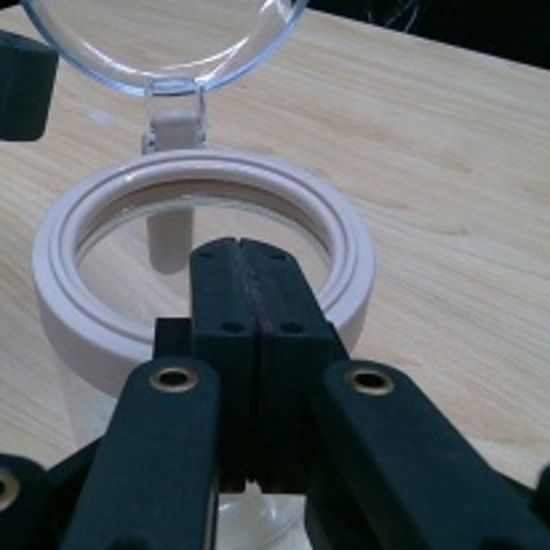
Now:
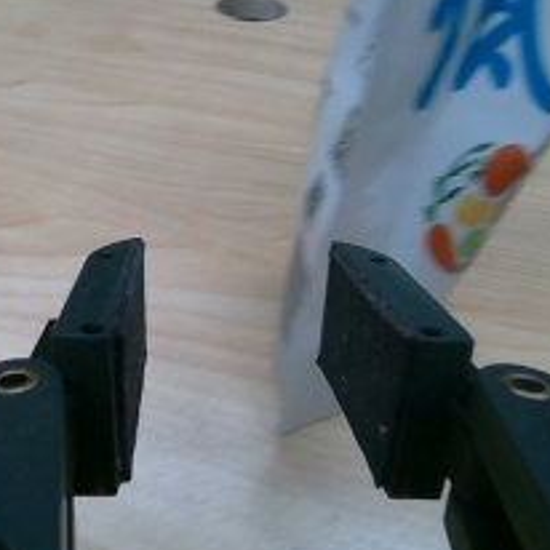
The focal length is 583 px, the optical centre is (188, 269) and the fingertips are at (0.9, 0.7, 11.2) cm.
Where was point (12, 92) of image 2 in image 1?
[455, 243]
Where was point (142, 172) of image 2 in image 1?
out of view
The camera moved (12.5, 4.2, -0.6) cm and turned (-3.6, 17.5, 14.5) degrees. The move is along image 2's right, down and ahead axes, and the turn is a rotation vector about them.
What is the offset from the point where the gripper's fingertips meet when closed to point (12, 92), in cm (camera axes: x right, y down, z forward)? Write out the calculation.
Match in image 1: (455, 243)
Lens distortion: small
With the camera's turn undone = (455, 243) rotated by (3.6, -17.5, -14.5) degrees = (246, 170)
Parallax in x = 246 - 12 = 234 px
Pixels from centre = 246 - 188 = 58 px
Depth = (focal length · move right - pixels from centre · move ahead) / parallax = (583 · 12.5 - 58 · (-0.6)) / 234 = (7287.5 - (-34.8)) / 234 = 7322.3 / 234 = 31.3 cm
Right of the camera = (x - centre x) · depth / focal length = (12 - 188) · 31.3 / 583 = -9.4 cm
Down from the camera = (y - centre y) · depth / focal length = (92 - 269) · 31.3 / 583 = -9.5 cm
Offset = (right, down, depth) - fingertips = (-9.4, -9.5, 31.3) - (0.9, 0.7, 11.2) = (-10.3, -10.2, 20.1) cm
Between the fingers? no
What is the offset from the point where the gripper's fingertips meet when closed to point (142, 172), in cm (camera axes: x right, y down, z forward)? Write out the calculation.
Match in image 1: out of view, so can't triangulate
Estimated depth ≈ 25.9 cm
Right of the camera = (x - centre x) · depth / focal length = (142 - 188) · 25.9 / 583 = -2.0 cm
Down from the camera = (y - centre y) · depth / focal length = (172 - 269) · 25.9 / 583 = -4.3 cm
Offset = (right, down, depth) - fingertips = (-2.0, -4.3, 25.9) - (0.9, 0.7, 11.2) = (-2.9, -5.0, 14.7) cm
Between the fingers? no
